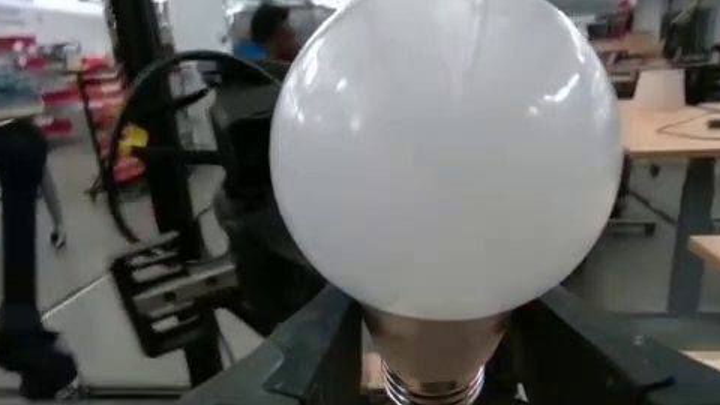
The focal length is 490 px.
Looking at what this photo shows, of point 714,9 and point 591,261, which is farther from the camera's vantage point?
point 714,9

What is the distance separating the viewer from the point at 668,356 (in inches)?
2.55

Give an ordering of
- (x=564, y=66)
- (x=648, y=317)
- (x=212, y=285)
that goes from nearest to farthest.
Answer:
(x=564, y=66) → (x=212, y=285) → (x=648, y=317)

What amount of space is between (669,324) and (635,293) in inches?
10.21

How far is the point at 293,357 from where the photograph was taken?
0.223 feet

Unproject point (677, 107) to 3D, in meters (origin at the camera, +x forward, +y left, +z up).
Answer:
(2.293, -1.553, 0.466)

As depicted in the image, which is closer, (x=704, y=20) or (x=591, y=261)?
(x=591, y=261)

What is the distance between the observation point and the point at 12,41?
431.5 cm

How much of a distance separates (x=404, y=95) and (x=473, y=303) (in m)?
0.033

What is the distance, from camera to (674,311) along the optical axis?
1.859 m

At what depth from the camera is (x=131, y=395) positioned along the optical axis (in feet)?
2.273

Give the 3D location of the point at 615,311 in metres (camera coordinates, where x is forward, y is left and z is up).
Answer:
(1.983, -1.084, -0.460)

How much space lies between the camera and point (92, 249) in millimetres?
3239

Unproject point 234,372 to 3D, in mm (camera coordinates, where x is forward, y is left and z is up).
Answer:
(65, 16, -22)

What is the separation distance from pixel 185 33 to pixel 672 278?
157.92 inches

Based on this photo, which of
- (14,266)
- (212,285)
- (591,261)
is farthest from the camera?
(591,261)

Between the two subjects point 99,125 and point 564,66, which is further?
point 99,125

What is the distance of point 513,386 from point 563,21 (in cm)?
55.8

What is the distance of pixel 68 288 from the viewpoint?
2.684 metres

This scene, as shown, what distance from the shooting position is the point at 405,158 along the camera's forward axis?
69 millimetres

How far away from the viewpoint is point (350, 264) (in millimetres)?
76

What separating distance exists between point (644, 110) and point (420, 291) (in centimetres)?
269.7

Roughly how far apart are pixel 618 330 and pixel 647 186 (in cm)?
380.5
